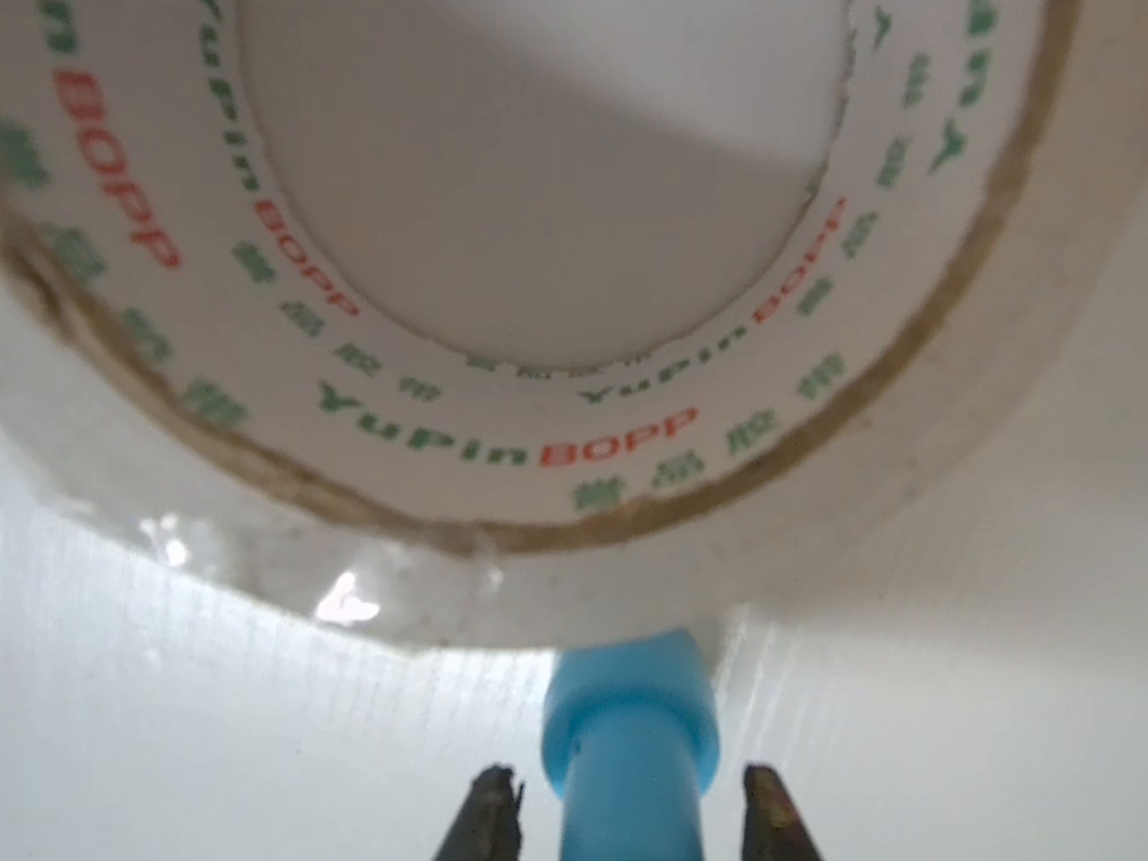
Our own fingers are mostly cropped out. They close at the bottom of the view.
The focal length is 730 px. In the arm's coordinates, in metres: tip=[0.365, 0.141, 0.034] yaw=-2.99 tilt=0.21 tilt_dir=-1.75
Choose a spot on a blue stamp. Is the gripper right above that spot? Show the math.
Blue stamp: pixel (625, 824)
Going straight down, the gripper lands at: (635, 820)
Gap right in the picture ≈ -0.001 m
Gap up in the picture ≈ 0.010 m
Picture right, in the arm's axes = (cos(yaw), sin(yaw)) = (cos(-2.99), sin(-2.99)) = (-0.989, -0.151)
Picture up, in the arm's axes = (-sin(yaw), cos(yaw)) = (0.151, -0.989)
Move = gap right · picture right + gap up · picture up = -0.001 · (-0.989, -0.151) + 0.010 · (0.151, -0.989) = (0.002, -0.010) m
Target = tip + move = (0.365, 0.141) + (0.002, -0.010) = (0.367, 0.131) m
Length of the move = √(0.002² + (-0.010)²) = 0.010 m
Lined up (within 0.02 m)? 0.010 < 0.02, so yes
